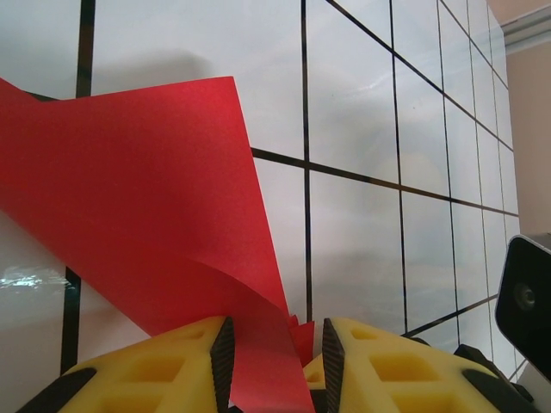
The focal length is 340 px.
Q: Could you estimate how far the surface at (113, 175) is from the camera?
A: 9.7 cm.
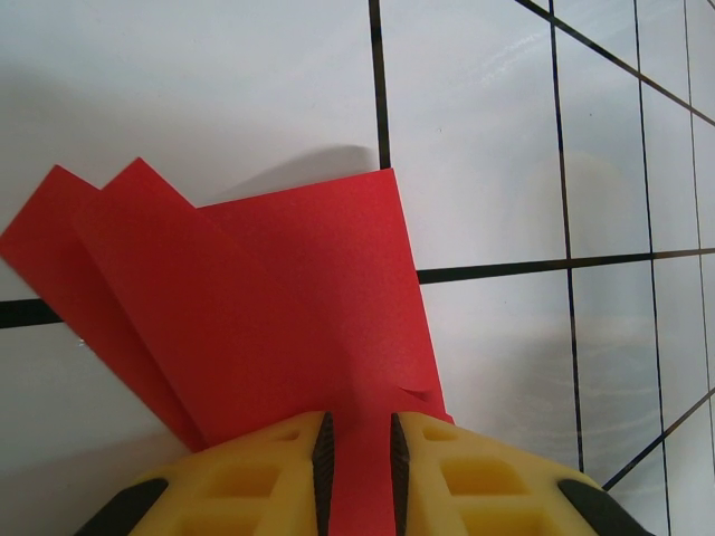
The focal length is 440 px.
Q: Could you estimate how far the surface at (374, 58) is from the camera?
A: 11.4 cm.
